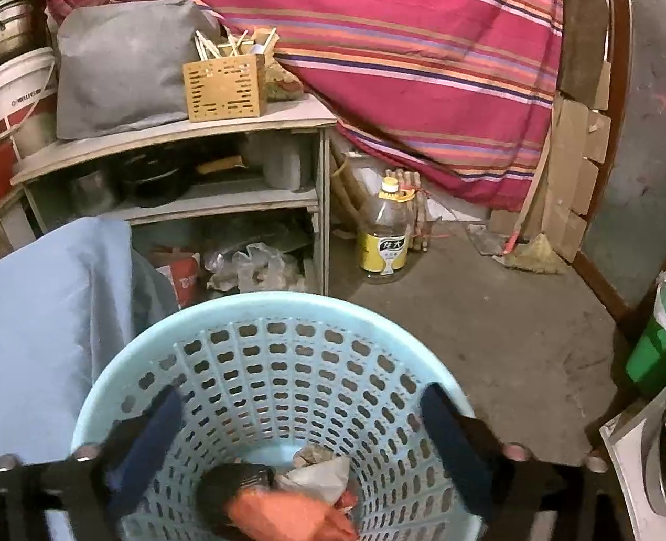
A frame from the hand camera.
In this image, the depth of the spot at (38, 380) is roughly 173 millimeters.
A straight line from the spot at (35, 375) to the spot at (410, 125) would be 1090 millimeters long.
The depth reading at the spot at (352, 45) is 767 millimeters.
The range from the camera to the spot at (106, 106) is 540 millimeters.
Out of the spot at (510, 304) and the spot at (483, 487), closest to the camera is the spot at (483, 487).
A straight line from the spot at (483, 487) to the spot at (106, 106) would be 859 millimeters long.
